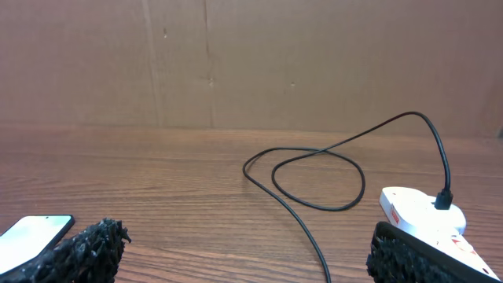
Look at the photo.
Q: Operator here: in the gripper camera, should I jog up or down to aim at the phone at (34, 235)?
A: down
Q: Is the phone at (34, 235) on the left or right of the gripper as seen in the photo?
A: left
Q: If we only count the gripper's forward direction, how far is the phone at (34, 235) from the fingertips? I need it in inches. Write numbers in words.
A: seven inches
